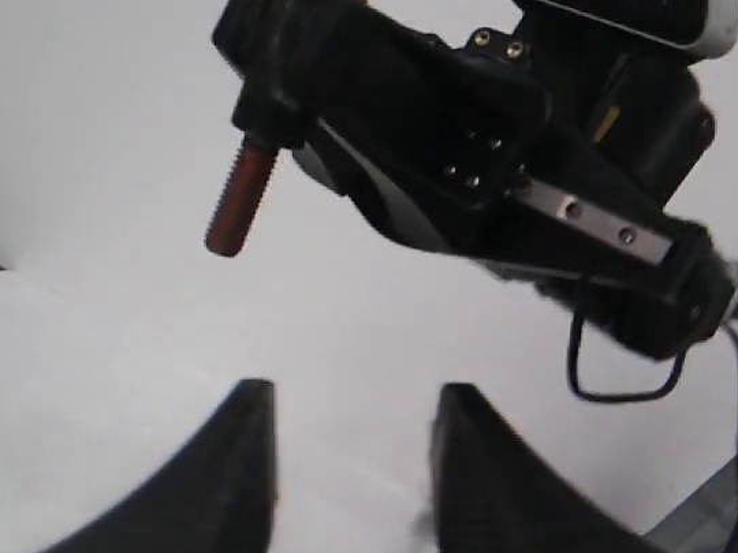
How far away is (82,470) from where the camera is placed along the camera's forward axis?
1.743 feet

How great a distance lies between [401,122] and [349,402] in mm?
576

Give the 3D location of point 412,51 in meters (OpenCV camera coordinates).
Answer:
(0.010, -0.054, 0.159)

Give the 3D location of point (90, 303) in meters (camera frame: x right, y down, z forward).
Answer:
(-0.316, 0.031, 0.763)

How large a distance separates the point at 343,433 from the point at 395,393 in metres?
0.076

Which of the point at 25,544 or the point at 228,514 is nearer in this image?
the point at 228,514

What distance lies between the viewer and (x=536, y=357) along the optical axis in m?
0.665

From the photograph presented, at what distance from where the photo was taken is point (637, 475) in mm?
664

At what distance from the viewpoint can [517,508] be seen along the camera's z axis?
3.14 inches

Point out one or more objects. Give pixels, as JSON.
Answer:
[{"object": "copper bolt", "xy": [241, 200]}]

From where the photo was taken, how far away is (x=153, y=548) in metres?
0.068

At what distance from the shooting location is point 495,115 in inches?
7.04

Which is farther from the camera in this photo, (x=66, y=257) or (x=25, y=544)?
(x=66, y=257)

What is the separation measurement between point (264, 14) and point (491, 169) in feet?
0.231

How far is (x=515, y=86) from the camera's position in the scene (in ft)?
0.579

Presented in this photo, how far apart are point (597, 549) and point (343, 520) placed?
613 millimetres

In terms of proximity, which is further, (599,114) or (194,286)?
(194,286)

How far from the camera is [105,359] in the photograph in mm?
692
